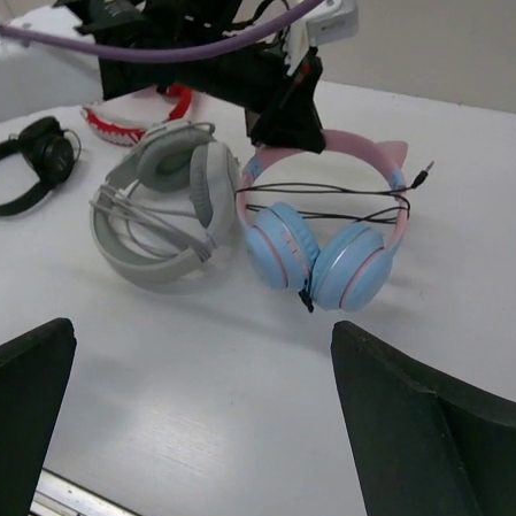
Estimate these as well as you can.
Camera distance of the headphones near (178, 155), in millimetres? About 600 mm.
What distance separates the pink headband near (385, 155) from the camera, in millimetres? About 472 mm.
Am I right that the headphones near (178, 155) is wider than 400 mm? No.
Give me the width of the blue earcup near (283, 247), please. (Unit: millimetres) About 63 mm.
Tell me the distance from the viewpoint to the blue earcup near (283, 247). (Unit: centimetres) About 41.7 cm.
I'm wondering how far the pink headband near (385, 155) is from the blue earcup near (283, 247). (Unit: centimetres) About 16.3 cm.
